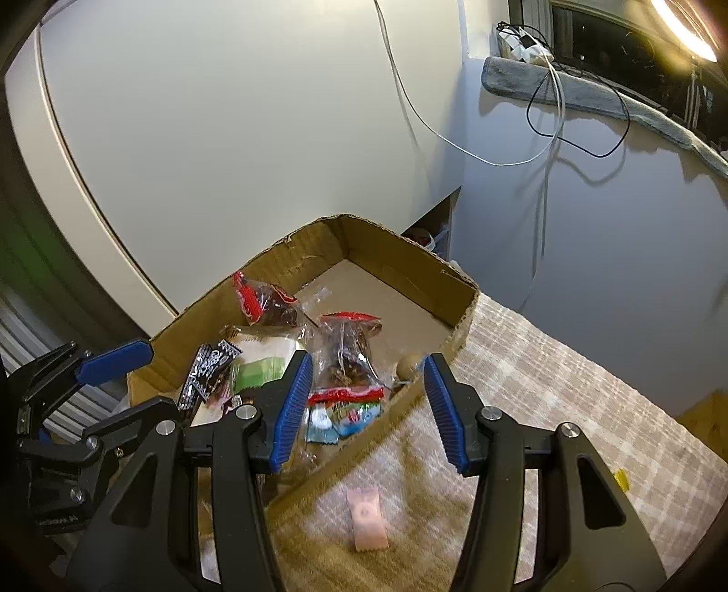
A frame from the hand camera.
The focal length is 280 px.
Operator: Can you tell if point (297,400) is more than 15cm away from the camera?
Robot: no
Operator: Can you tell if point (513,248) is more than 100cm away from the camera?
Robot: no
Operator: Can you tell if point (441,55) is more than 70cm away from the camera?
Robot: no
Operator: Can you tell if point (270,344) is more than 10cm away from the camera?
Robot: yes
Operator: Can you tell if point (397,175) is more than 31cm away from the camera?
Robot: yes
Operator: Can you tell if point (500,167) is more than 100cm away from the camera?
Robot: no
